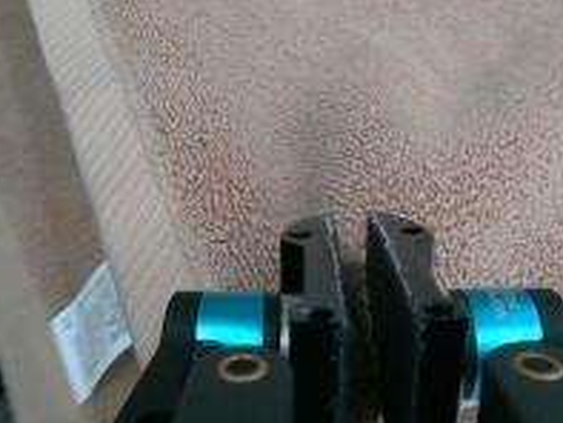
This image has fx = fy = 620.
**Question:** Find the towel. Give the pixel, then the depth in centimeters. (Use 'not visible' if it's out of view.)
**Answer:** (478, 75), 20.0 cm

